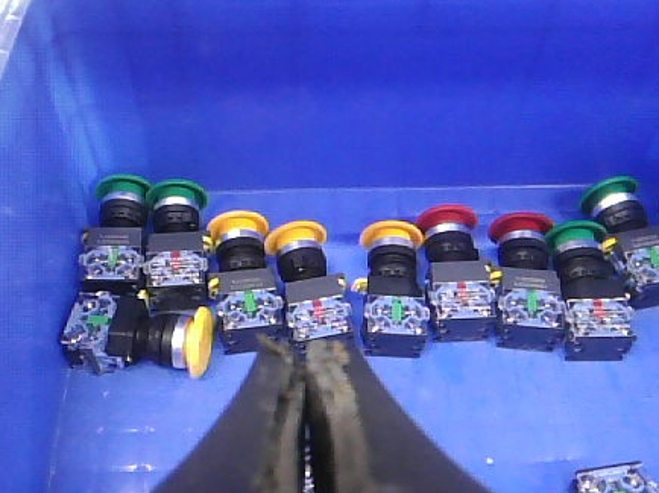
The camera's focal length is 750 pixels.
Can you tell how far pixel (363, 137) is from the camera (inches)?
18.2 inches
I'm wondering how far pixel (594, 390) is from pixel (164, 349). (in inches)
9.3 inches
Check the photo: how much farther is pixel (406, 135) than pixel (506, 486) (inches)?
3.0 inches
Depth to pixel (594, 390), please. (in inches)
16.6 inches
